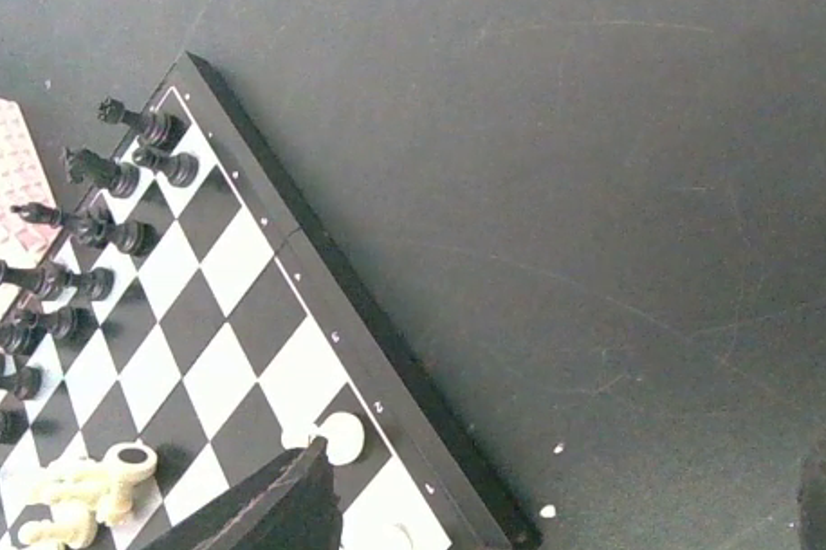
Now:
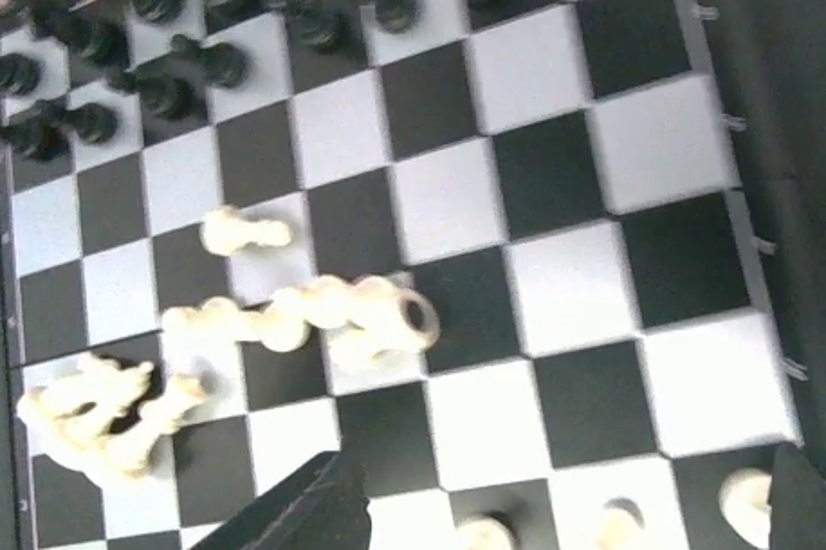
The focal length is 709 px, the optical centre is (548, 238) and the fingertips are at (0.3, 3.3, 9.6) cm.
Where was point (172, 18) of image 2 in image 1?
[1, 375]
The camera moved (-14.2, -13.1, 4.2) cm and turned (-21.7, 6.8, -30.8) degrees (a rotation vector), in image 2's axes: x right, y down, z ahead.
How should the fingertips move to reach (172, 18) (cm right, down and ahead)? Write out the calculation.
Match in image 1: (1, 375)
Lens distortion: small
With the camera's turn undone = (1, 375) rotated by (21.7, -6.8, 30.8) degrees = (-115, -275)
Disparity in y = -275 - 18 = -293 px
Pixels from centre = -275 - 238 = -513 px
Depth = (focal length * move down - pixels from centre * move ahead) / disparity = (709 * (-13.1) - (-513) * 4.2) / (-293) = (-9287.9 - (-2154.6)) / (-293) = -7133.3 / (-293) = 24.3 cm
Right of the camera ~ -13.0 cm
Down from the camera ~ -7.7 cm
From the fingertips = (right, down, depth) - fingertips = (-13.0, -7.7, 24.3) - (0.3, 3.3, 9.6) = (-13.3, -11.0, 14.7) cm
Between the fingers? no
